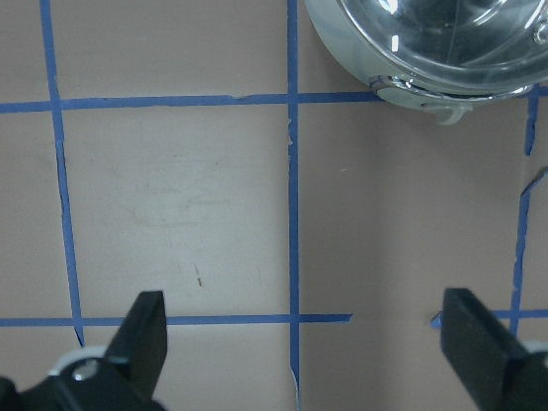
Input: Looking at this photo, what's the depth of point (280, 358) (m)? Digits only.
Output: 0.52
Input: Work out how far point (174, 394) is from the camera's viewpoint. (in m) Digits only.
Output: 0.53
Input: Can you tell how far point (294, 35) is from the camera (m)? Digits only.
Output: 0.44
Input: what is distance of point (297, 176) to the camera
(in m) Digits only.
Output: 0.47
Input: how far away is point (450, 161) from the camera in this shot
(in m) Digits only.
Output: 0.47
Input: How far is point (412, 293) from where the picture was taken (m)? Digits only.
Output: 0.50
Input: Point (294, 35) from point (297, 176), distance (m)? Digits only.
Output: 0.14
